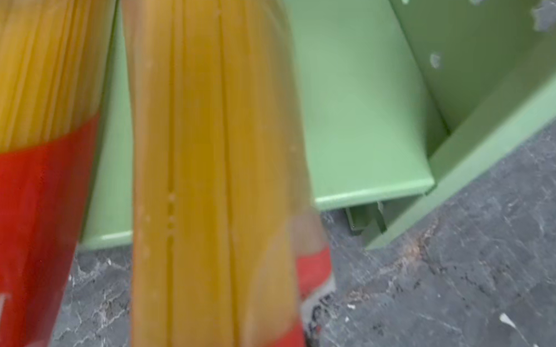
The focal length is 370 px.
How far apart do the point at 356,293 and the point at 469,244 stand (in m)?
0.077

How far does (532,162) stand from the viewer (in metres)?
0.280

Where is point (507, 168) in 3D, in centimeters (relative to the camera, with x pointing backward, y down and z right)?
(-27.7, -0.6, 15.0)

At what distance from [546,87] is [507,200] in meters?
0.212

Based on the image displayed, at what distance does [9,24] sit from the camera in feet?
0.381

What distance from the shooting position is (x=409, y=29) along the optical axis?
0.490 feet

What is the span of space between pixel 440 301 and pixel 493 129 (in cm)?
17.1

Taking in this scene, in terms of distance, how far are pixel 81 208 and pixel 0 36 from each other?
63mm

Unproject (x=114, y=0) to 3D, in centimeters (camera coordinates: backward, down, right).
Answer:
(-14.9, -7.1, -7.2)

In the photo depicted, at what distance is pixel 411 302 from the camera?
247 mm

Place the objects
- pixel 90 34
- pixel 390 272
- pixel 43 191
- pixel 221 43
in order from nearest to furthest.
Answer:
pixel 221 43, pixel 43 191, pixel 90 34, pixel 390 272

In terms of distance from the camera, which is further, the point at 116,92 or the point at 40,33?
the point at 116,92

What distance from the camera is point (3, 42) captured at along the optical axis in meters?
0.113

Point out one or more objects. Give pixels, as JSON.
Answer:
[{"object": "red-ended spaghetti packet", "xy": [211, 134]}]

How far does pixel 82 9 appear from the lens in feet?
0.428

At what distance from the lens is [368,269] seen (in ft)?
0.826

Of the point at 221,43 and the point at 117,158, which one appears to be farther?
the point at 117,158

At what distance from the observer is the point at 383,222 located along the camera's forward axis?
19.9 cm
